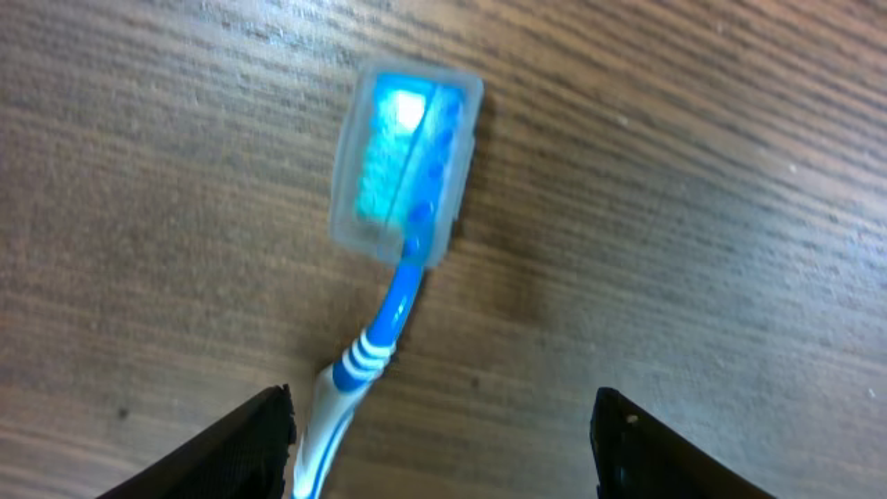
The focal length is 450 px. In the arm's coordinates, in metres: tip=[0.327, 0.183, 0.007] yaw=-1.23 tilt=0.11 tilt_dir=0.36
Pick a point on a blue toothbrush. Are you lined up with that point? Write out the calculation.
Blue toothbrush: pixel (408, 129)
Going straight down, the gripper lands at: (441, 359)
Error right in the image ≈ -0.007 m
Error up in the image ≈ 0.056 m
Image right, in the arm's axes = (cos(yaw), sin(yaw)) = (cos(-1.23), sin(-1.23)) = (0.334, -0.942)
Image up, in the arm's axes = (-sin(yaw), cos(yaw)) = (0.942, 0.334)
Move = error right × image right + error up × image up = -0.007 × (0.334, -0.942) + 0.056 × (0.942, 0.334) = (0.050, 0.025) m
Goal = tip + move = (0.327, 0.183) + (0.050, 0.025) = (0.377, 0.208) m
Distance to move = √(0.050² + 0.025²) = 0.056 m
Lined up (within 0.02 m)? 0.056 ≥ 0.02, so no
